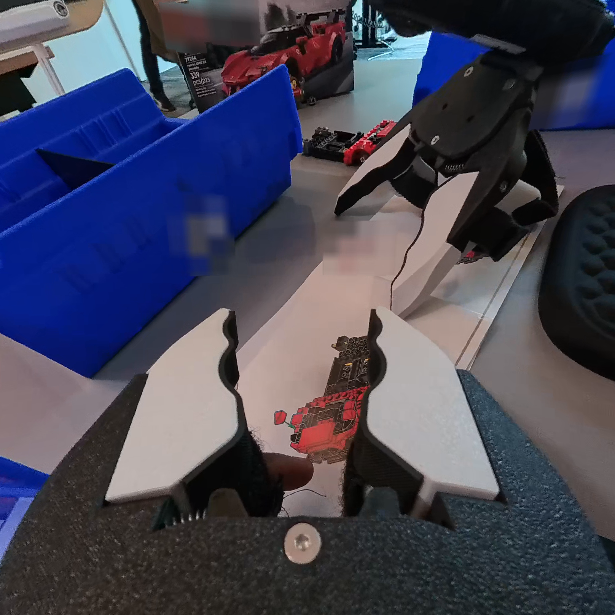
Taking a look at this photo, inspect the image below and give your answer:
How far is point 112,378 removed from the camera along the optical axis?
207 mm

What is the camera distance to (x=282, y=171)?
1.042ft

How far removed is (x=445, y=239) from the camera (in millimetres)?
176

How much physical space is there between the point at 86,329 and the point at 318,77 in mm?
530

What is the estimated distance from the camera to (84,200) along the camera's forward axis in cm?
16.6

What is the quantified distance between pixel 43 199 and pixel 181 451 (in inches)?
14.37

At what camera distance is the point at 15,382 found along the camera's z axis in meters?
0.214

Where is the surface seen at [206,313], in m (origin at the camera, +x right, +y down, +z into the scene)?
(-0.080, 0.006, 0.238)

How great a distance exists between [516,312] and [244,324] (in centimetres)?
18.4

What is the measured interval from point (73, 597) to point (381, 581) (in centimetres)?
4.7

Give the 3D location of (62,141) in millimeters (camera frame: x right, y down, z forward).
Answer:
(-244, -161, 315)

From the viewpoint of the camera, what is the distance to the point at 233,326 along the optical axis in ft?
0.398

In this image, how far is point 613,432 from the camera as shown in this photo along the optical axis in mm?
145

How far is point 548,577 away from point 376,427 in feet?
0.120

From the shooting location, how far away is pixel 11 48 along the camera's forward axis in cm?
32.7

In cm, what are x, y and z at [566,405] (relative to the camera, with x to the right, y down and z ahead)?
(13.3, 5.2, 15.6)

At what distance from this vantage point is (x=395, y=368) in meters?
0.090

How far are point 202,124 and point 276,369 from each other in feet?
0.561
